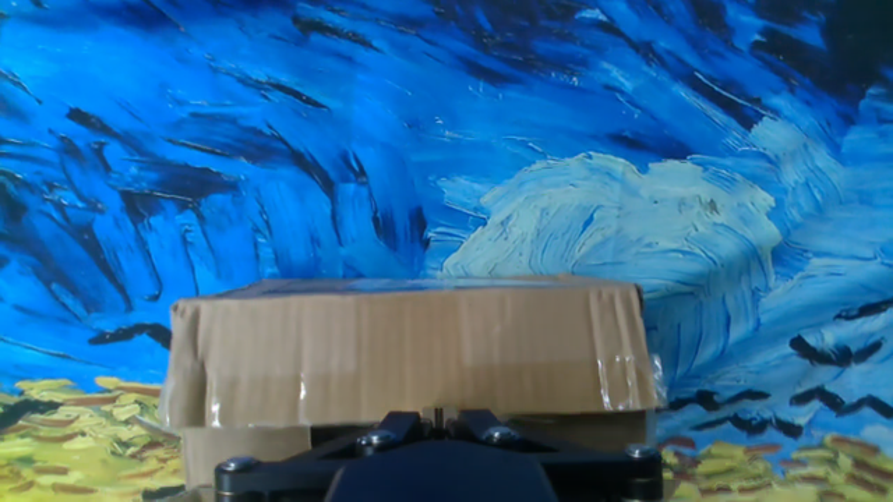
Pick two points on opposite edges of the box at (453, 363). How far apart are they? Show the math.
True size ≈ 20.7 cm
Opposite edges: (164, 389), (646, 347)
Size in the image = √((646 − 164)² + (389 − 347)²) = 484 px
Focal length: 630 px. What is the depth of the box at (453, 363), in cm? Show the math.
Depth = focal length × true size ÷ size in the image = 630 × 20.7 ÷ 484 = 26.9 cm
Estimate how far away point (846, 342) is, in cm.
42.5
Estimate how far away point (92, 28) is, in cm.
41.7
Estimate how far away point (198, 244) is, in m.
0.42
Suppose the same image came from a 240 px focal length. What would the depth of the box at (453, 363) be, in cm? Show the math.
Depth = focal length × true size ÷ size in the image = 240 × 20.7 ÷ 484 = 10.3 cm
